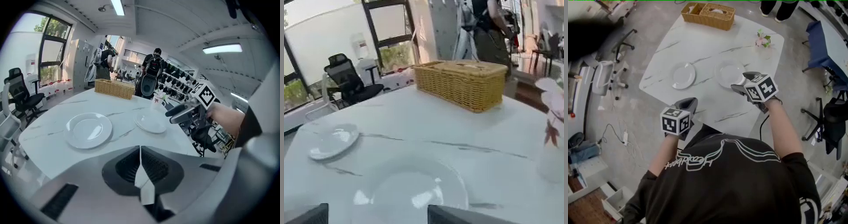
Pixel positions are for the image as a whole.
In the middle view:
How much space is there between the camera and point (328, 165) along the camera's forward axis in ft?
0.73

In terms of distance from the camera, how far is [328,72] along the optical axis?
1.71 m

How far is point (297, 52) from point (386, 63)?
1914 mm

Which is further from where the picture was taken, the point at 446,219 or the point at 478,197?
the point at 478,197

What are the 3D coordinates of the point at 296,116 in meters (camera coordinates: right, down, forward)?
(-2.500, -0.041, 1.948)

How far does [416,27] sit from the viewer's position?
296.9 cm

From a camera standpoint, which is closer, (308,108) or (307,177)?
(307,177)

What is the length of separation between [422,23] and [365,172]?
3175 mm

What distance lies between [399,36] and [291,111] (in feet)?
9.42

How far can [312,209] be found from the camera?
0.05m

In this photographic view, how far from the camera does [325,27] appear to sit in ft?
6.76

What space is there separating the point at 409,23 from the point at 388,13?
0.49 m

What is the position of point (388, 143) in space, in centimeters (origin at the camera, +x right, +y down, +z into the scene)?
(-7.6, 6.7, 28.5)

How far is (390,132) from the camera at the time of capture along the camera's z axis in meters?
0.32

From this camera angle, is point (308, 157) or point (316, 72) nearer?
point (308, 157)

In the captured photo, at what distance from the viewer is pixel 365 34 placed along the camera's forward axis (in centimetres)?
251.5

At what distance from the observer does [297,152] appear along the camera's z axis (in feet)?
0.88
